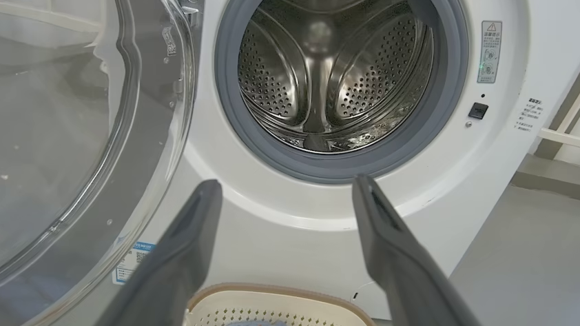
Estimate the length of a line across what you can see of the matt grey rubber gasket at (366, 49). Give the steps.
Actual size ≈ 31.5 cm
Opposite edges: (215, 77), (467, 31)
Size in the image = √((467 - 215)² + (77 - 31)²) = 256 px
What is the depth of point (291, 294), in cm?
52.4
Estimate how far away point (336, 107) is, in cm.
78.5
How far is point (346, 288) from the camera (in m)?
0.60
